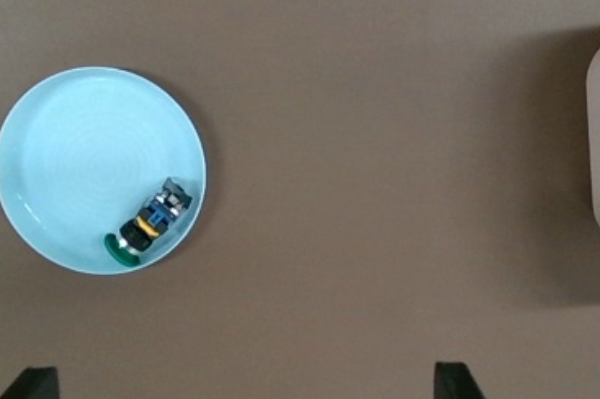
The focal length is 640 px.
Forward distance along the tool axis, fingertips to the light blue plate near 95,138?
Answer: Projected onto the approach axis, the distance from the fingertips to the light blue plate near 95,138 comes to 40.1 centimeters.
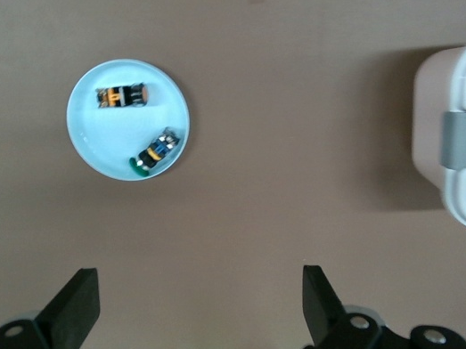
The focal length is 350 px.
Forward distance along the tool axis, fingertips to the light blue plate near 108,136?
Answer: Projected onto the approach axis, the distance from the fingertips to the light blue plate near 108,136 comes to 38.1 centimeters.
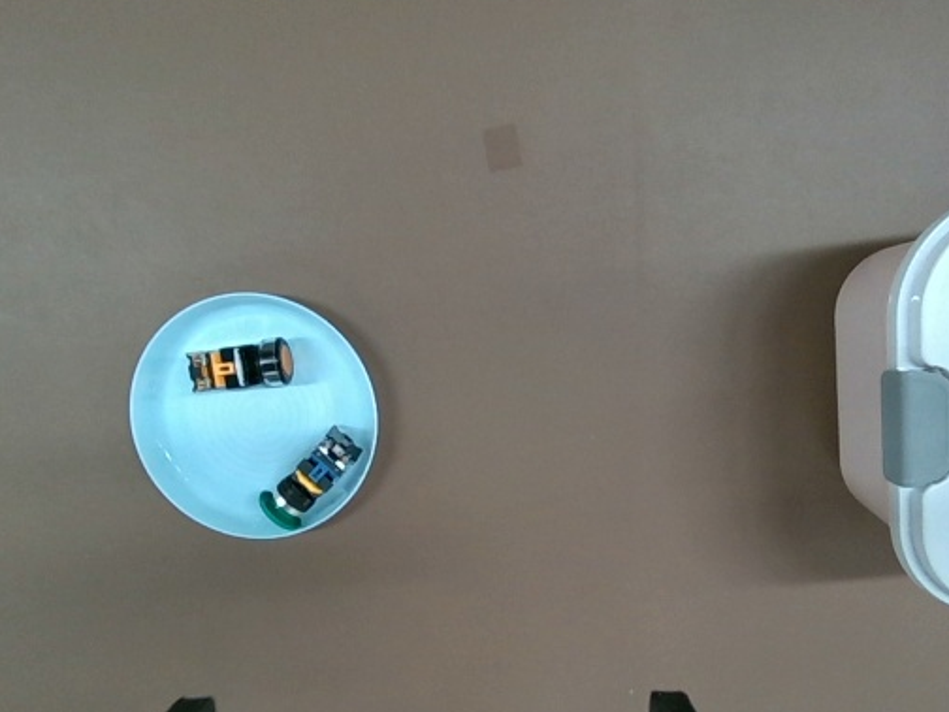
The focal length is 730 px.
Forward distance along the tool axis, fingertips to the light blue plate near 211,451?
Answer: Projected onto the approach axis, the distance from the fingertips to the light blue plate near 211,451 comes to 39.6 centimeters.
